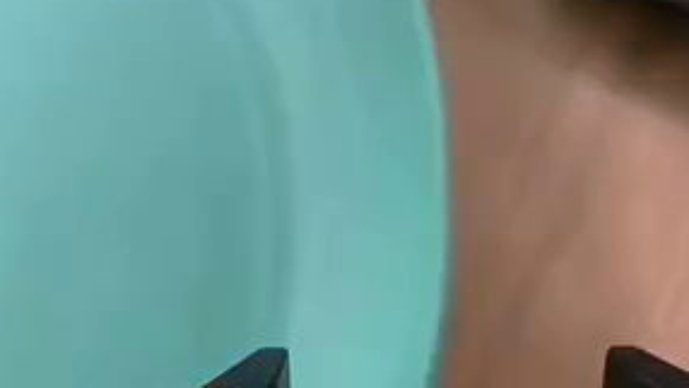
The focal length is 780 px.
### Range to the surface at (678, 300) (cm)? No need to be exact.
approx. 14 centimetres

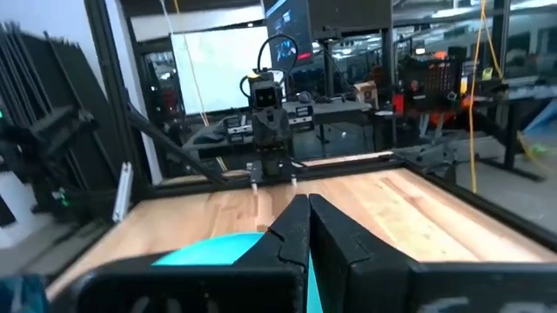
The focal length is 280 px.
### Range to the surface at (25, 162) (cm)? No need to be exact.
approx. 70 centimetres

